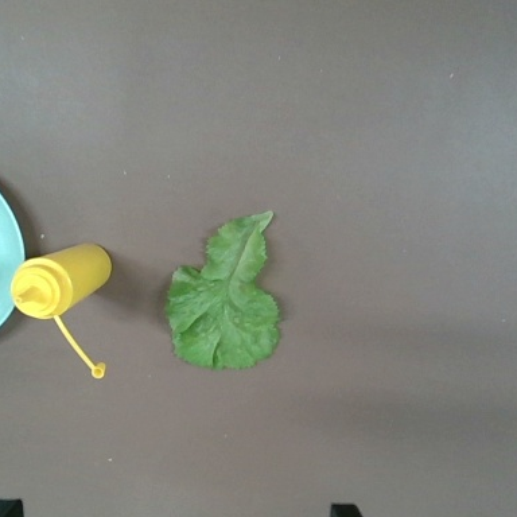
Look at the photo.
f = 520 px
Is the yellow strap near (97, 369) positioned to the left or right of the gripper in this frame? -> Left
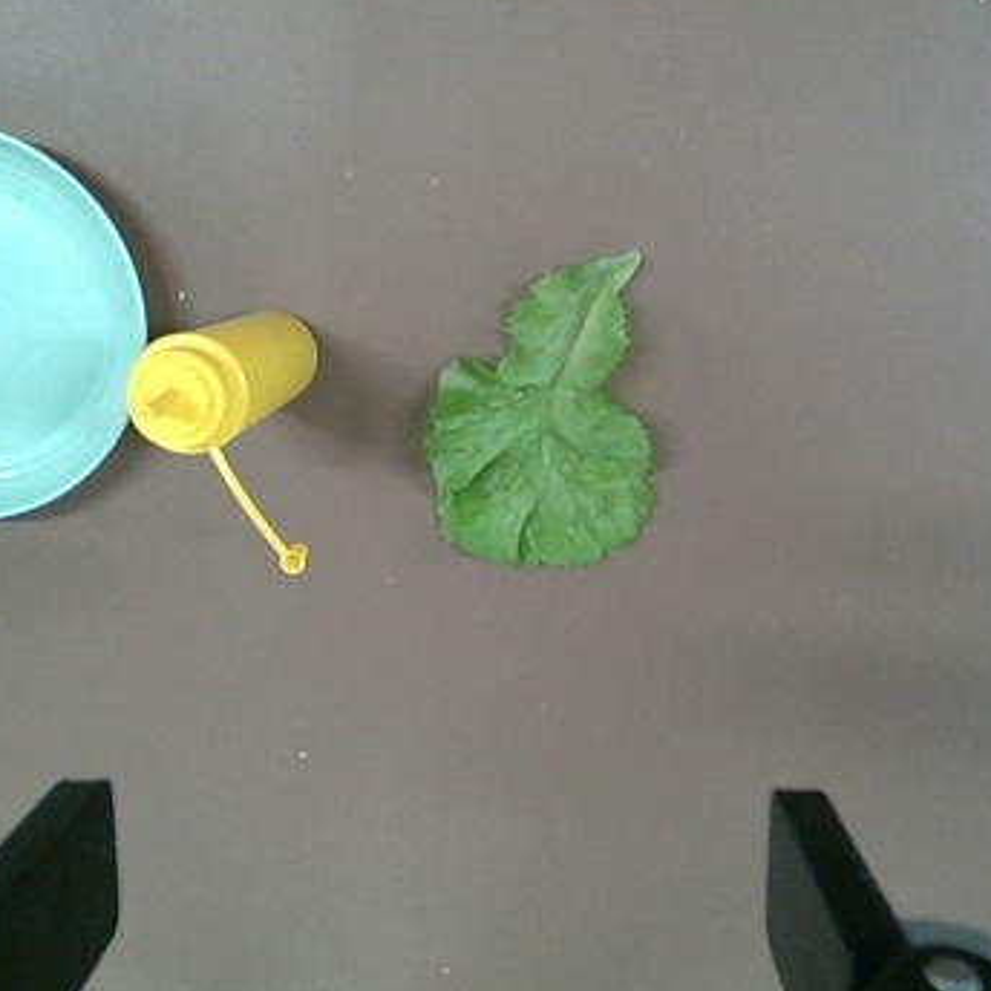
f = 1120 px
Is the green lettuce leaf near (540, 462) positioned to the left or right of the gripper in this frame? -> Right
